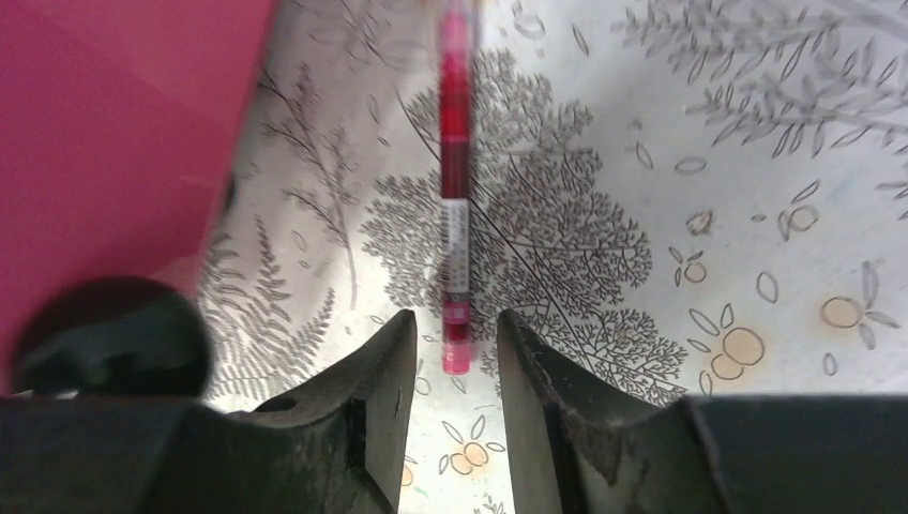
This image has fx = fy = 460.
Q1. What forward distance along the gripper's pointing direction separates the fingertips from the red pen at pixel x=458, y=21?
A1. 0.063 m

